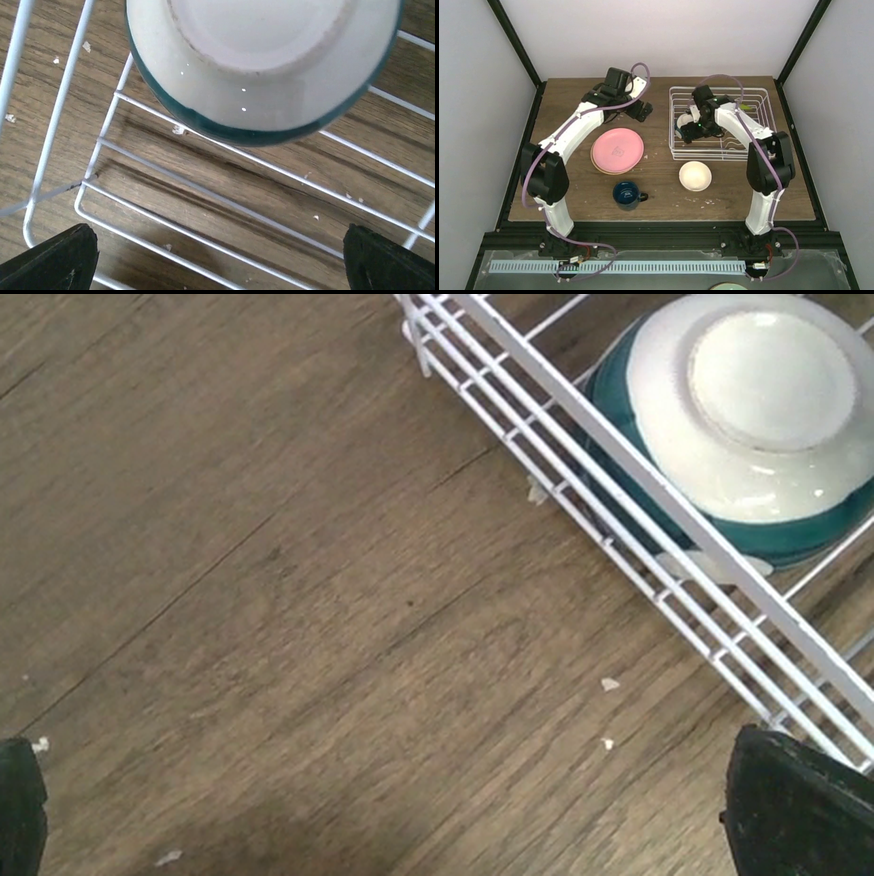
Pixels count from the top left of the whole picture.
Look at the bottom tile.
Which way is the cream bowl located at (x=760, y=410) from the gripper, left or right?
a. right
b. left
a. right
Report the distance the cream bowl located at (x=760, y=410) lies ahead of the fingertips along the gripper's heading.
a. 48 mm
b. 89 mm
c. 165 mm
c. 165 mm
